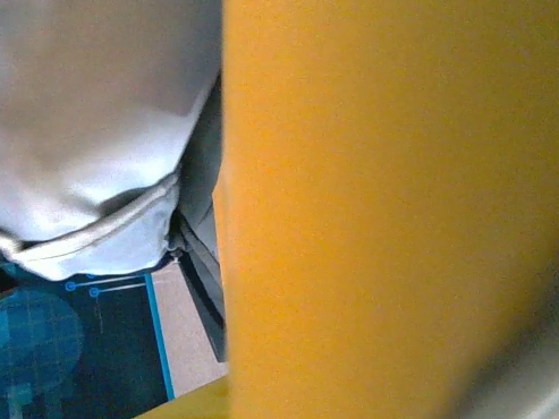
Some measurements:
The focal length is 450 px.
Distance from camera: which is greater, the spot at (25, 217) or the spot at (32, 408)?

spot at (32, 408)

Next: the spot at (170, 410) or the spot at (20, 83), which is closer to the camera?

spot at (170, 410)

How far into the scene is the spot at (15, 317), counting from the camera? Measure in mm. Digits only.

777

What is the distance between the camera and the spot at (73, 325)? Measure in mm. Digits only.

811

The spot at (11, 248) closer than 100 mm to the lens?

No.

